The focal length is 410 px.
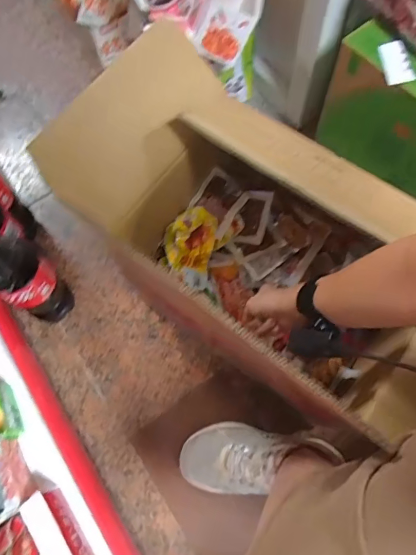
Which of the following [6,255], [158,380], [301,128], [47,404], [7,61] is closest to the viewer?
[6,255]

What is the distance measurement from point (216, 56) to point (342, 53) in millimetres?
242

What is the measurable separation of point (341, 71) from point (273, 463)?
0.588 m

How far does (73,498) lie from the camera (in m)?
0.584

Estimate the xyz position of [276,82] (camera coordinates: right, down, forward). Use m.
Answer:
(0.145, -0.413, 0.872)

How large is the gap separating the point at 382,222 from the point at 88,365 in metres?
0.556

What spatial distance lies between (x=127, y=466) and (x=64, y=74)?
0.912m

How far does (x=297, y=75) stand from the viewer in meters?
0.821

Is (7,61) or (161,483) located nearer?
(161,483)

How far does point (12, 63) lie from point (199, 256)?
0.783 m

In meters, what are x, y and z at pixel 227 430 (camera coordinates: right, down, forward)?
(0.033, 0.253, 0.680)

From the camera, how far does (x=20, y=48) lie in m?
1.033

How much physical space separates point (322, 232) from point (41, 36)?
2.746 ft

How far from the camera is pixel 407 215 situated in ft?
1.735

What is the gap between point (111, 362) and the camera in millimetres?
754

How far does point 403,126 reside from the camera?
2.020 ft

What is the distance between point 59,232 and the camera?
0.829 m

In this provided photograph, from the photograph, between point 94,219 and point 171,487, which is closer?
point 94,219

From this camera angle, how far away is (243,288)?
73.4 centimetres

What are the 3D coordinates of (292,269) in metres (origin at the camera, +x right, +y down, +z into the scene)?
(0.152, -0.015, 0.735)

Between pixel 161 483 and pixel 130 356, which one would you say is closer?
pixel 161 483

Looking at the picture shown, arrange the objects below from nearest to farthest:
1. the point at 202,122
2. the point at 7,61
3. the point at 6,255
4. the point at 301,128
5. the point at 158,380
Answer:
the point at 202,122 < the point at 6,255 < the point at 158,380 < the point at 301,128 < the point at 7,61

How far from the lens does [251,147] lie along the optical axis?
0.533 m
